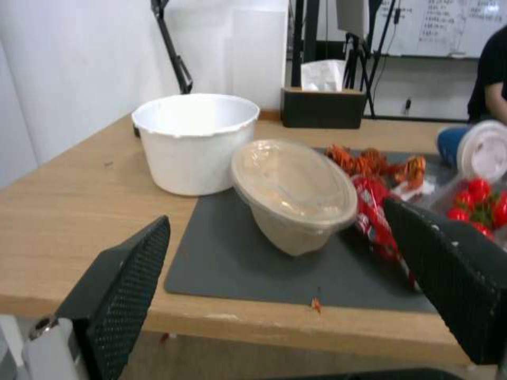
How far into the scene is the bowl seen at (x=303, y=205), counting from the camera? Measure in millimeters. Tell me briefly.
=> About 282 millimeters from the camera.
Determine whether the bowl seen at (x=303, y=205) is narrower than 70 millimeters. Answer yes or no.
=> No
